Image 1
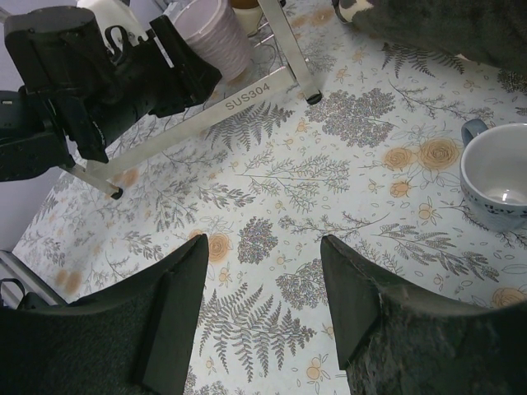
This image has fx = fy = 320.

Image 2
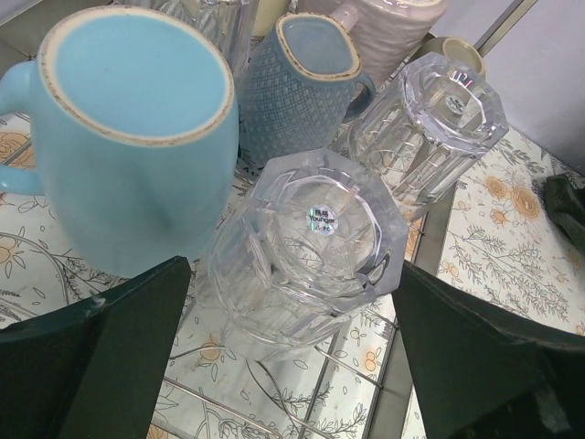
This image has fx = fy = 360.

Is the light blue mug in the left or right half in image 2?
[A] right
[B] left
[B]
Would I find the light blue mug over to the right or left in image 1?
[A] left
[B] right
[B]
